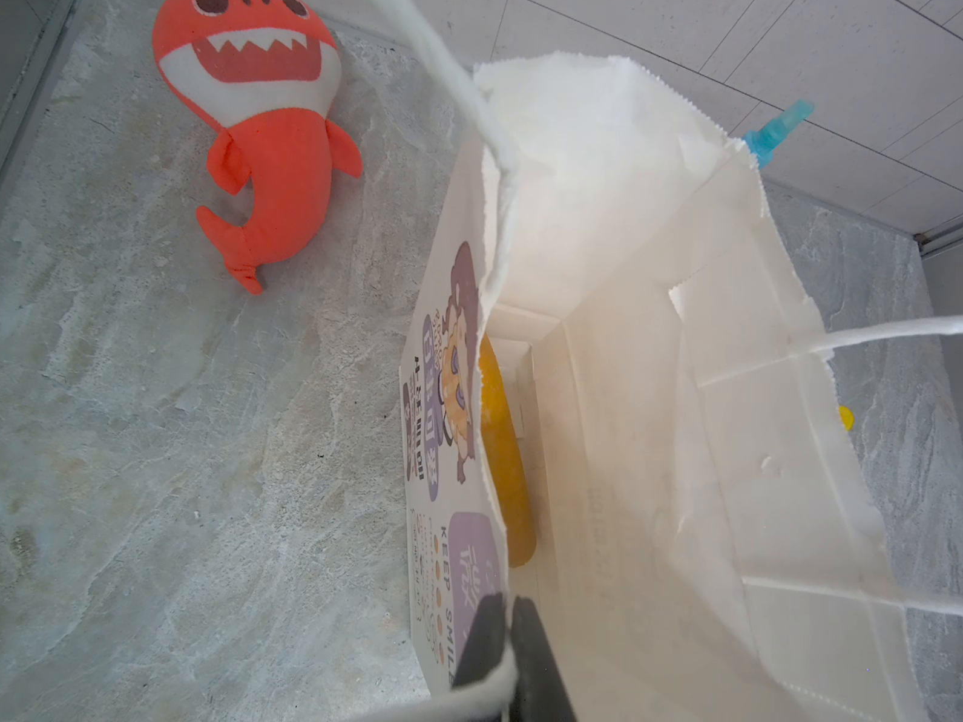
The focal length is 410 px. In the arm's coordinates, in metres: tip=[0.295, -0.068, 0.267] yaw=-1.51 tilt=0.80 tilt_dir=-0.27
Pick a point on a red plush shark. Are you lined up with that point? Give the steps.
Red plush shark: pixel (246, 52)
Going straight down, the gripper lands at: (454, 583)
Gap right in the image ~ -0.130 m
Gap up in the image ~ 0.313 m
Image right, in the arm's axes = (cos(yaw), sin(yaw)) = (cos(-1.51), sin(-1.51)) = (0.061, -0.998)
Image up, in the arm's axes = (-sin(yaw), cos(yaw)) = (0.998, 0.061)
Move = gap right * image right + gap up * image up = -0.130 * (0.061, -0.998) + 0.313 * (0.998, 0.061) = (0.304, 0.149) m
New position = tip + move = (0.295, -0.068) + (0.304, 0.149) = (0.599, 0.081) m
Length of the move = sqrt(0.304**2 + 0.149**2) = 0.339 m
Lined up (within 0.02 m)? 0.339 >= 0.02, so no
